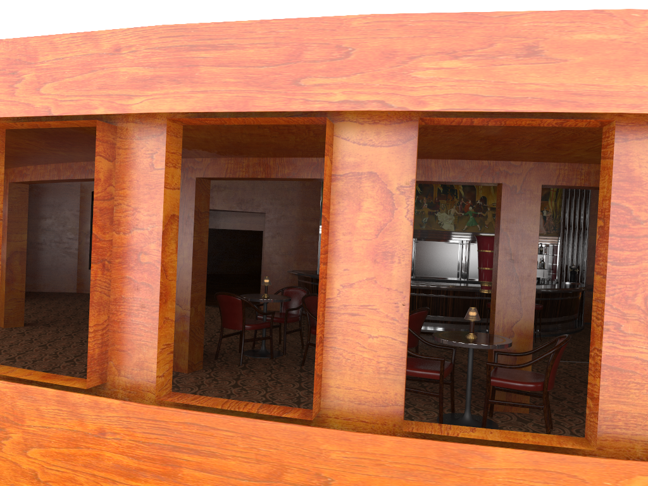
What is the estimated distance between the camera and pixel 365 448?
8.39 ft

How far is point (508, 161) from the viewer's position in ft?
16.4

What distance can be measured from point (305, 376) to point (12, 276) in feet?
15.6

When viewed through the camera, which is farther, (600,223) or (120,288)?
(120,288)

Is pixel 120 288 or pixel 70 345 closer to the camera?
pixel 120 288

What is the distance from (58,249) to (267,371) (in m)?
8.37

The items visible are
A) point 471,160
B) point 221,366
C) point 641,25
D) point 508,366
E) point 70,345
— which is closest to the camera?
point 641,25

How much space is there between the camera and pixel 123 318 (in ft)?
10.2

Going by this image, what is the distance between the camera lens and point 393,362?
9.01 ft

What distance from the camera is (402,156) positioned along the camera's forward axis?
8.94 feet

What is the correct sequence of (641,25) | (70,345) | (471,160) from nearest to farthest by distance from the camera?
(641,25) < (471,160) < (70,345)

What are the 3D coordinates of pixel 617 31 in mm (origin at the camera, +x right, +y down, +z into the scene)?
(1233, -918, 2354)

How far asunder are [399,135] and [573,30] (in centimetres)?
86

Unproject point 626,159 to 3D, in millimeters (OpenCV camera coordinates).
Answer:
(1385, -416, 2566)

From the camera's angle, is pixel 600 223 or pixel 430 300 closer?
pixel 600 223

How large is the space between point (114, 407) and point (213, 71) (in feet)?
5.80

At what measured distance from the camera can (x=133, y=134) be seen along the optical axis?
309cm

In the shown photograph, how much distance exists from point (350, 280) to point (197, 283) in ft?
11.5

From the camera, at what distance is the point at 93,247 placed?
9.85 feet

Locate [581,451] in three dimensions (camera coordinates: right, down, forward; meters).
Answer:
(1.20, 0.93, 2.61)

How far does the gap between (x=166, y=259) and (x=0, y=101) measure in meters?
1.33

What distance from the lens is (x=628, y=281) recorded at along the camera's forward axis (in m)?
2.57

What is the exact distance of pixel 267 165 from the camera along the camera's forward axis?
218 inches
